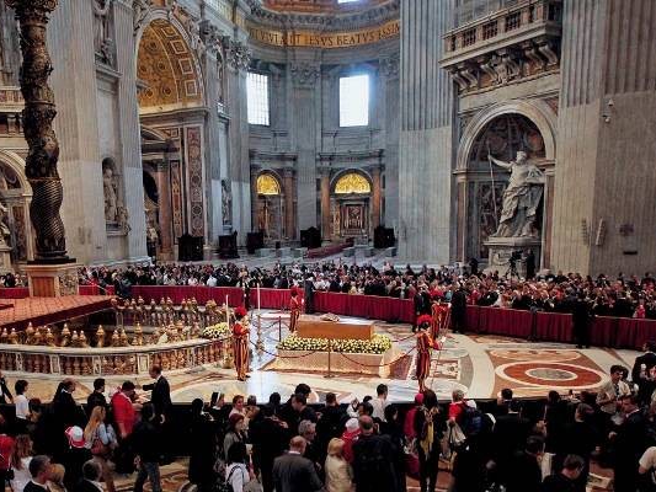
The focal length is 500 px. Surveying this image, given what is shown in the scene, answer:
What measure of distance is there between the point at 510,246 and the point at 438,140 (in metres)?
5.75

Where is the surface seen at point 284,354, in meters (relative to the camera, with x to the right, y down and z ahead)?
(-0.91, 2.31, 10.50)

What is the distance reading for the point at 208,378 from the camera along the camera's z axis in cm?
979

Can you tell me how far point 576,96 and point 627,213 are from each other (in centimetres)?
395

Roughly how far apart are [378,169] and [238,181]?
33.3 feet

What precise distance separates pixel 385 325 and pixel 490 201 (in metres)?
8.77

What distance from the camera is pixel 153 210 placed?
2928 centimetres

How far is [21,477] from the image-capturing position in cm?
454

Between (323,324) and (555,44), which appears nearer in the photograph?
(323,324)

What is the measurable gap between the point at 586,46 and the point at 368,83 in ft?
70.2

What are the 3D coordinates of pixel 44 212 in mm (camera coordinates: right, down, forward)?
(-7429, -887, 12898)

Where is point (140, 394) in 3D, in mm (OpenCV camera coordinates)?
(-3368, 2670, 8872)

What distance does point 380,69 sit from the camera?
3422 cm

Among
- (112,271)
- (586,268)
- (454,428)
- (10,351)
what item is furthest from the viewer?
(112,271)

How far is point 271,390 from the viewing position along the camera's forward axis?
916 cm

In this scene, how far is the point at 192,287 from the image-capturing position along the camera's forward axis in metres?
17.5

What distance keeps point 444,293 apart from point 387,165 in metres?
21.3

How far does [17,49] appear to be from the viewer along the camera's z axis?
19.0 m

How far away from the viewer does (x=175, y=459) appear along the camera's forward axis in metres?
6.75

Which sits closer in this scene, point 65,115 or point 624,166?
point 624,166

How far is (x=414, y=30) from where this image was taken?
21.7 metres

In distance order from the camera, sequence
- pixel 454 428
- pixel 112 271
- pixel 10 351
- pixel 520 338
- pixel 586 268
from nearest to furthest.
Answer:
1. pixel 454 428
2. pixel 10 351
3. pixel 520 338
4. pixel 586 268
5. pixel 112 271

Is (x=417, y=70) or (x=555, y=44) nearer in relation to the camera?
(x=555, y=44)
